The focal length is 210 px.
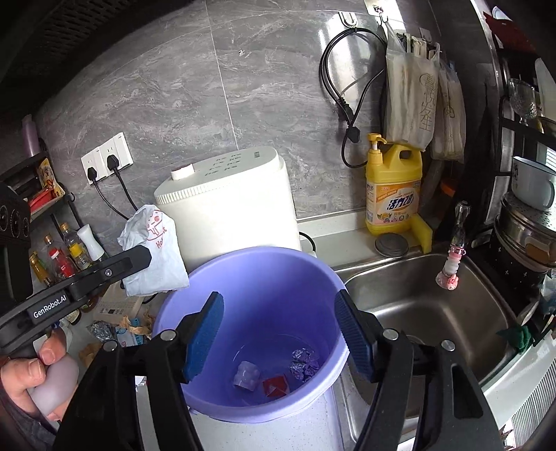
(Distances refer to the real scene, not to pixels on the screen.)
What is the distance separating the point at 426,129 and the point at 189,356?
0.511 meters

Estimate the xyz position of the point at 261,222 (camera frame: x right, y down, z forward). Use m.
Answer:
(-0.020, -0.019, 0.264)

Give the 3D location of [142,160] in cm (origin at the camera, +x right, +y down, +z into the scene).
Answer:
(-32.1, -18.5, 40.7)

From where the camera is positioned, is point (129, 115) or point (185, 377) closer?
point (185, 377)

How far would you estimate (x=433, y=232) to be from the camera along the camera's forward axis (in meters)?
0.378

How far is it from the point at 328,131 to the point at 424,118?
22.0cm

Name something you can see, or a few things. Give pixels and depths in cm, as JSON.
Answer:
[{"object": "bag", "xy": [156, 250], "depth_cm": 14.3}, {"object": "bucket", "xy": [264, 274], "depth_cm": 26.6}, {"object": "white appliance", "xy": [229, 208], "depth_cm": 24.4}, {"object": "yellow detergent bottle", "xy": [393, 187], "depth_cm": 40.4}, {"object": "red wrapper", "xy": [276, 385], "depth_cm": 24.7}, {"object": "foil ball", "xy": [304, 364], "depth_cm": 24.2}]

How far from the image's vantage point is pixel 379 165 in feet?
1.278

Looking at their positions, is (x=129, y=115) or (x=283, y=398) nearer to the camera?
(x=283, y=398)

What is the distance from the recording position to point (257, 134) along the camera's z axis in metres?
0.409

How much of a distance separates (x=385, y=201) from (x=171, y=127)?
0.499m

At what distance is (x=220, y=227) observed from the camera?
0.829 ft

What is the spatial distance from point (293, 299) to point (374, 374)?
210 millimetres

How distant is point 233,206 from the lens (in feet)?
0.802

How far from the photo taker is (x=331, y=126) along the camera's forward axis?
0.406m

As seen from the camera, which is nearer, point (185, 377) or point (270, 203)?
point (185, 377)

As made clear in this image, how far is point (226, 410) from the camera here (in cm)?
10.8

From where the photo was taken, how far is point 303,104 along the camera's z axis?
379 mm
